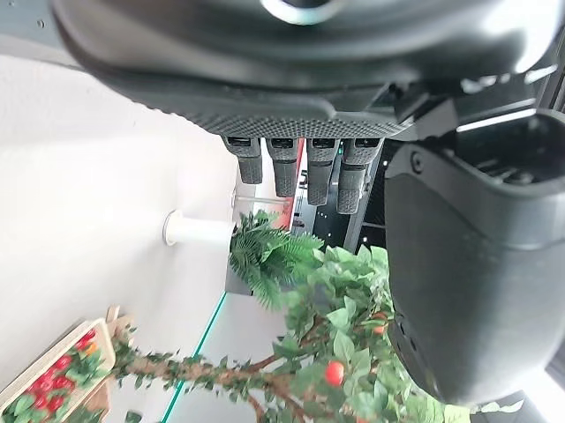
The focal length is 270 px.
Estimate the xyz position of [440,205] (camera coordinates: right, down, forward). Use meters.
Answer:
(0.032, -0.003, 0.061)

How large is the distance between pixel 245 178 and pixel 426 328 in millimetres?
122

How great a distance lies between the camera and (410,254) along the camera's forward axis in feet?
0.257

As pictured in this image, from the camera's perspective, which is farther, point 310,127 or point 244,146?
point 244,146

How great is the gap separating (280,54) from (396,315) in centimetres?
9.4

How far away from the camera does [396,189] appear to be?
0.078 meters

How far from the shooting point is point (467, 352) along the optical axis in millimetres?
67

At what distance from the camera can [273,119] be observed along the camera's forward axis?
72 millimetres

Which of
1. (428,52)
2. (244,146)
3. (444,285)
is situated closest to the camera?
(428,52)

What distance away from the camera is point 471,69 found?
46 mm

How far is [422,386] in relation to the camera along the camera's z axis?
0.093 metres

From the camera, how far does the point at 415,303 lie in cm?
8.2

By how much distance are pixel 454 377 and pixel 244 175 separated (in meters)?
0.133

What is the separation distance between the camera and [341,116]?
0.216 ft

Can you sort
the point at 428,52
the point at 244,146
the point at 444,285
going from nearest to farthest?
1. the point at 428,52
2. the point at 444,285
3. the point at 244,146

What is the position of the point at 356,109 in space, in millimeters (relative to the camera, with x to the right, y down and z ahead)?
(14, -25, 62)

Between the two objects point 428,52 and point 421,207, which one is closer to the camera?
point 428,52

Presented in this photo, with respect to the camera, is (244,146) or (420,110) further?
(244,146)

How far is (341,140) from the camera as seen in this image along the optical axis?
0.413 ft

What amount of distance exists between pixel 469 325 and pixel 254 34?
0.245 ft

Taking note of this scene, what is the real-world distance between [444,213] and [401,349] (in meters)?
0.067

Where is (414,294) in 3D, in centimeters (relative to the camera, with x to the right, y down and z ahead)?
(3.5, 2.3, 8.1)

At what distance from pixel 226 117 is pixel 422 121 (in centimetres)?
4.8
